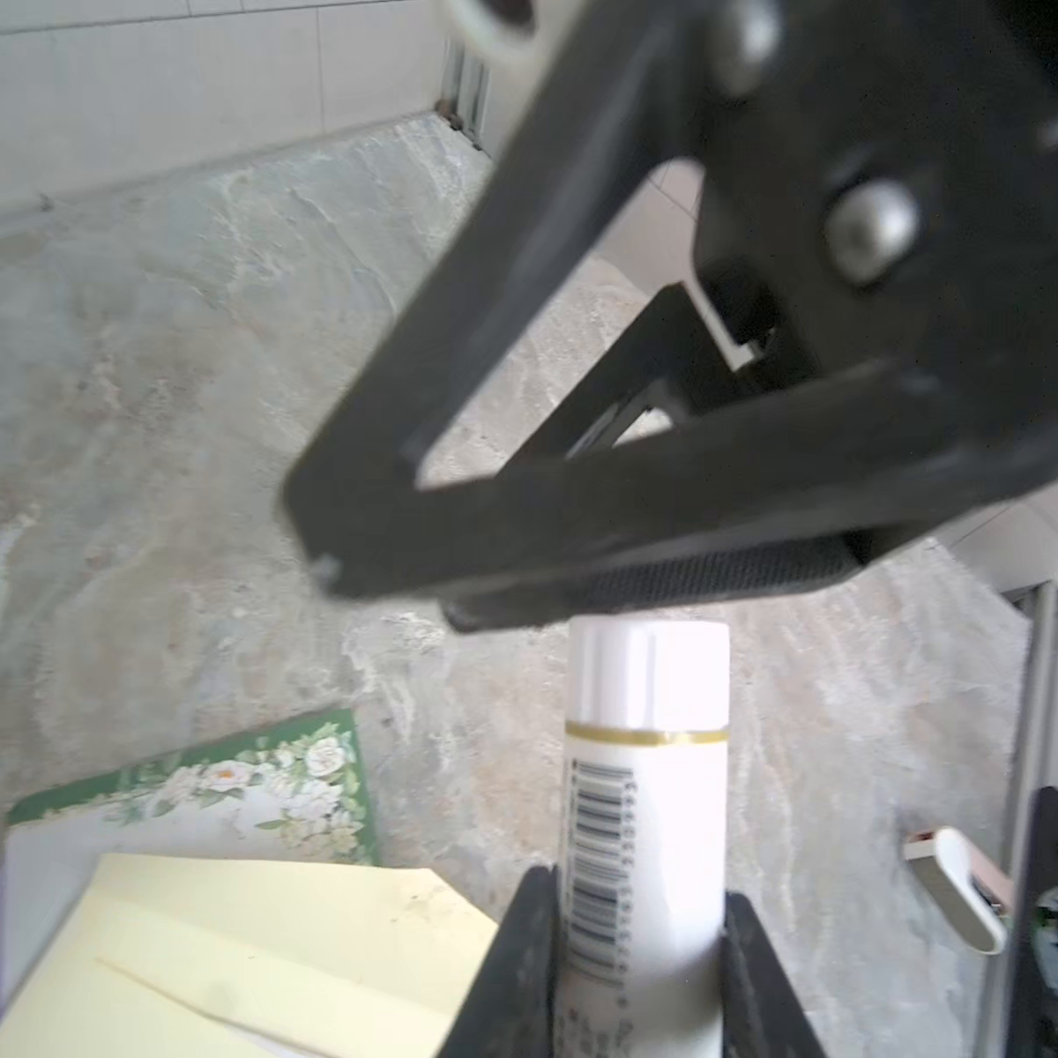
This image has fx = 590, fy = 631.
Which side of the frame, left or right, would you cut away to lose the white glue-stick tube while keeping the cream envelope?
right

If this image were shown on a transparent display and viewed from its back, is the white cap at (x=650, y=670) to the left or right of the cream envelope?
left

Which fits the blank to make this true, closer to or farther from: 'the white cap at (x=650, y=670) is ___ the camera than the cream envelope'?
closer to

Suppose you tipped the photo onto its side so its top edge faced right. Which of the white cap at (x=650, y=670) or the cream envelope would sit nearer the left edge?
the cream envelope

After mirroring the image left-to-right, which would appear higher, the white cap at (x=650, y=670) or the cream envelope?
the white cap

